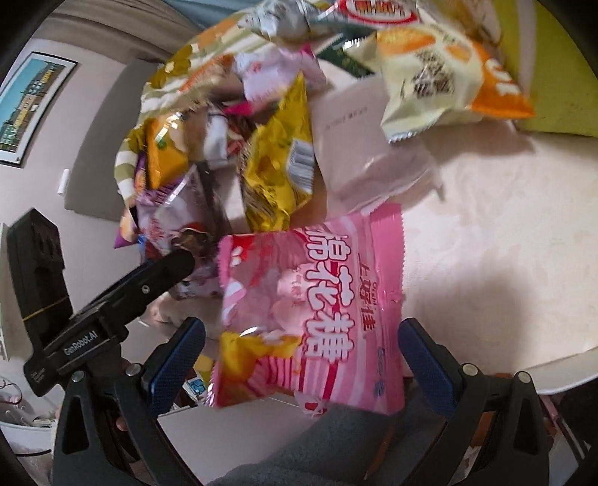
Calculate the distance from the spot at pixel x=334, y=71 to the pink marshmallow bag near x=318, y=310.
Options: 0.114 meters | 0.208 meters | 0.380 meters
0.208 meters
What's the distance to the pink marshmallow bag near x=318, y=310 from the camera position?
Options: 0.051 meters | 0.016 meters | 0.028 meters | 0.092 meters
0.092 meters
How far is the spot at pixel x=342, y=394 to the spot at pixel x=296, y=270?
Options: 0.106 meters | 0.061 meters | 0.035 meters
0.061 meters
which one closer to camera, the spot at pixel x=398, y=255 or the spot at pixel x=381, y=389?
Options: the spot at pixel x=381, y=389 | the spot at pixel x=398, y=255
the spot at pixel x=381, y=389
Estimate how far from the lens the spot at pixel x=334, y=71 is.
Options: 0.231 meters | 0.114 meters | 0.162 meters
0.162 meters
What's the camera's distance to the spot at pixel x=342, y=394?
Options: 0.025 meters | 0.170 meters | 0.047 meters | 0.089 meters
0.089 meters
